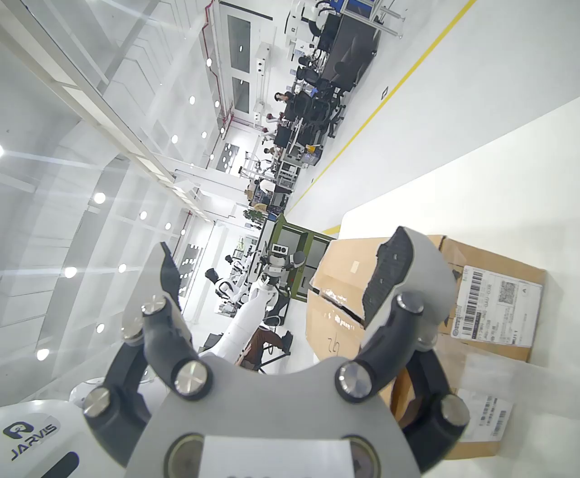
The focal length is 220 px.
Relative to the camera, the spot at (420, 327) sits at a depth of 7.4 centimeters.
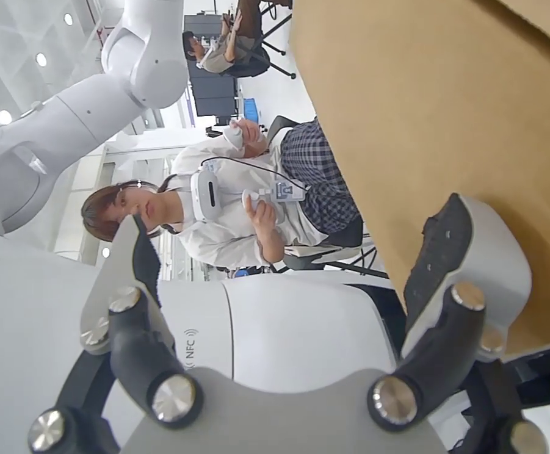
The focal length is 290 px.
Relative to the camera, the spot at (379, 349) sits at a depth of 34.5 centimeters.
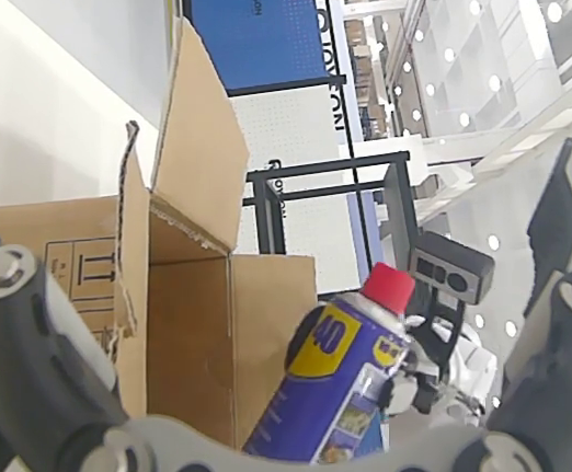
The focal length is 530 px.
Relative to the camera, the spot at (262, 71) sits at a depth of 344.4 centimeters.
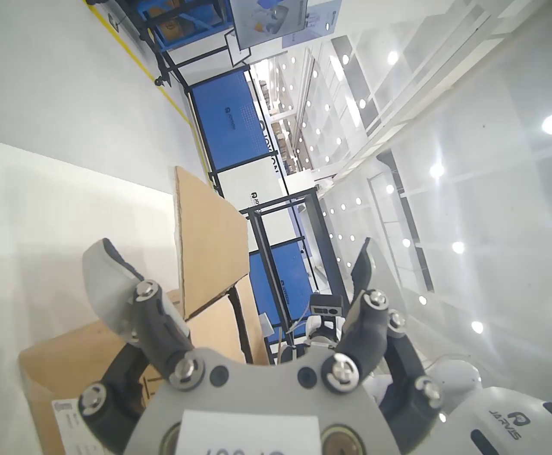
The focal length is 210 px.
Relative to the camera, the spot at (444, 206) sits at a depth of 408.1 centimeters.
